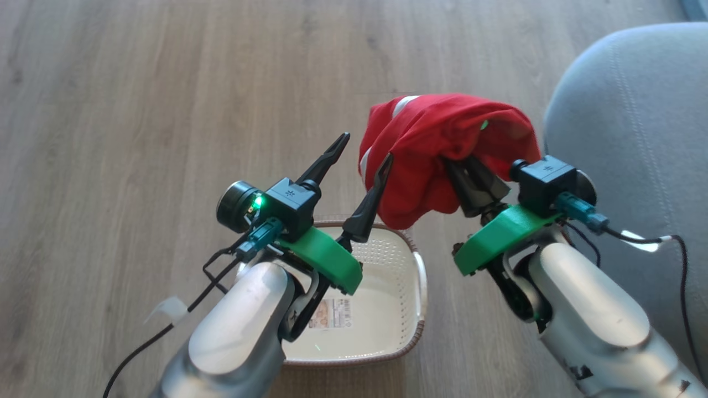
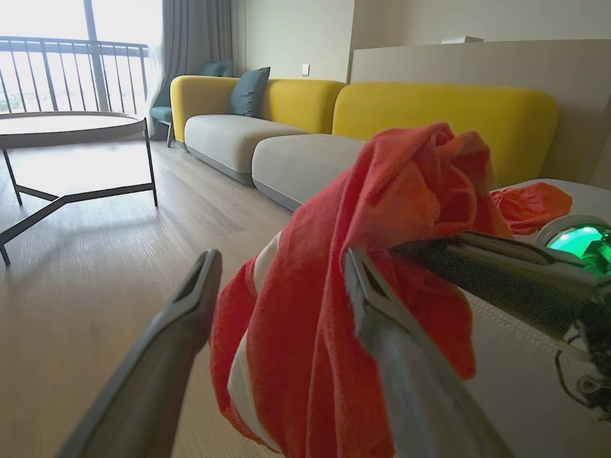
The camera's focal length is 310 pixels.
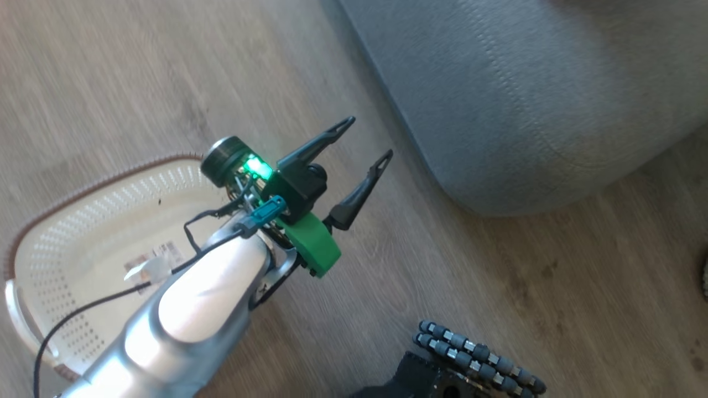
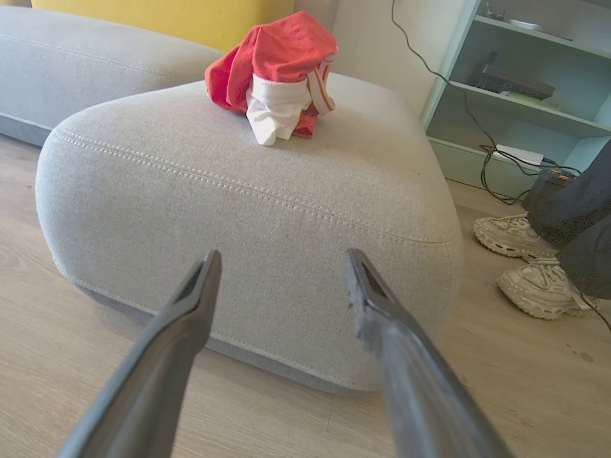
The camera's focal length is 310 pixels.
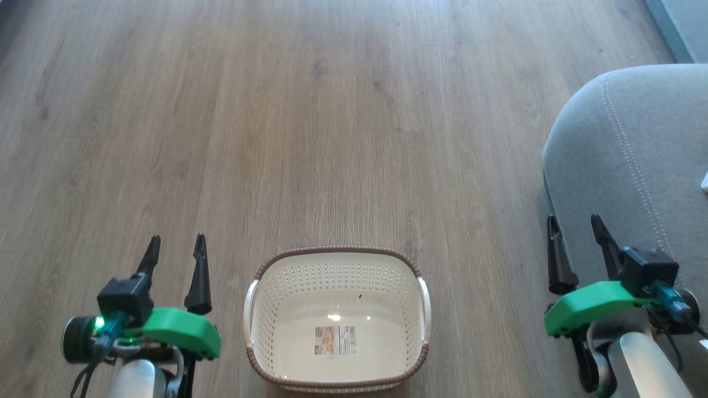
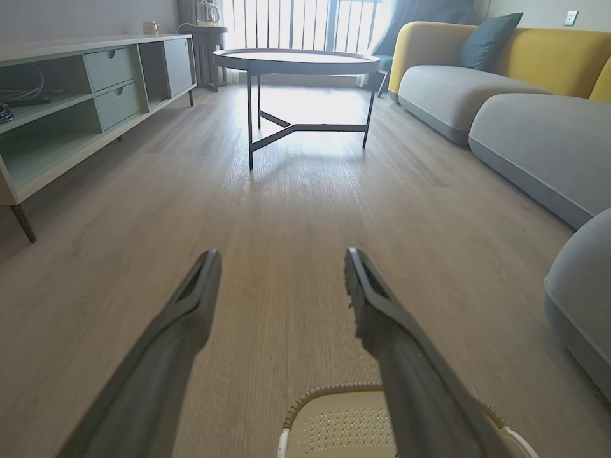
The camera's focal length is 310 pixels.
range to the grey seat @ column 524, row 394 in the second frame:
0.4 m
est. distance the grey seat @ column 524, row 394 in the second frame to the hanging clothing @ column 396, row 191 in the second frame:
0.5 m
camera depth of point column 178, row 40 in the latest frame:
1.9 m
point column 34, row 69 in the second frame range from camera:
2.5 m
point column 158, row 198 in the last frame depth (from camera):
1.2 m
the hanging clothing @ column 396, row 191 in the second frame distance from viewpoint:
0.1 m
